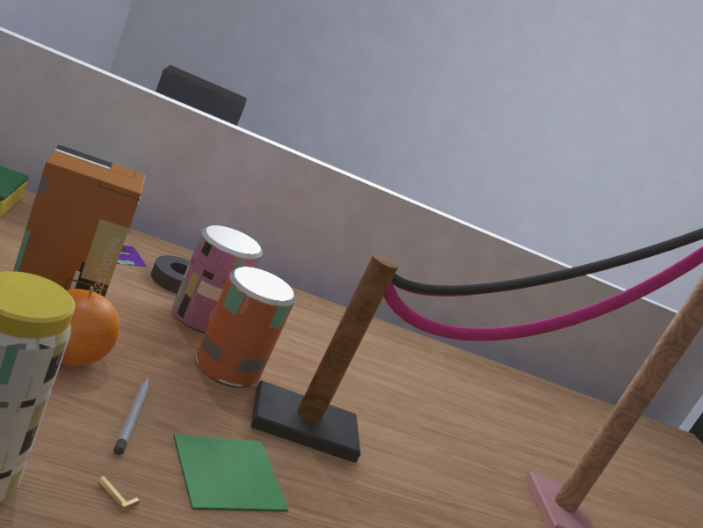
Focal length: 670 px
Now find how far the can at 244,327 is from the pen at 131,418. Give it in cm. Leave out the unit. 14.5
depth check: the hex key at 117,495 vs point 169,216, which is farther point 169,216
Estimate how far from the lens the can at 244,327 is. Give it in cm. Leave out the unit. 67.7
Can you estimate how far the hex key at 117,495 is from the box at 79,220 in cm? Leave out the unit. 27.2
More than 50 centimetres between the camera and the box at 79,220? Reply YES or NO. YES.
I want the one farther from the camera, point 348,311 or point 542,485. point 542,485
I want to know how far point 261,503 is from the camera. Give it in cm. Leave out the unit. 56.4
